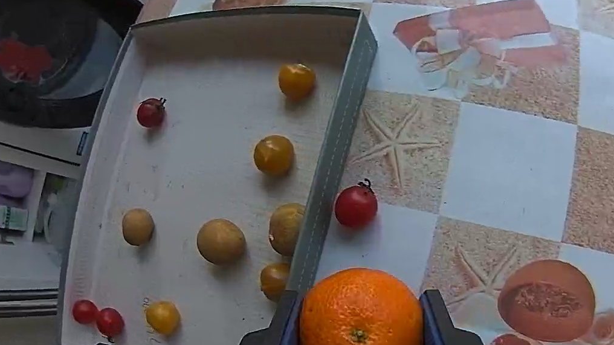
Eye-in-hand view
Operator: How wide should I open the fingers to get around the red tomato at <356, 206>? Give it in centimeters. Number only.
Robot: 2.2
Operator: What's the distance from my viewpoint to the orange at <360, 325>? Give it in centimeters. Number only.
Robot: 9.5
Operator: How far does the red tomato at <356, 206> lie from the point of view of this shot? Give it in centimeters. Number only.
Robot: 18.4
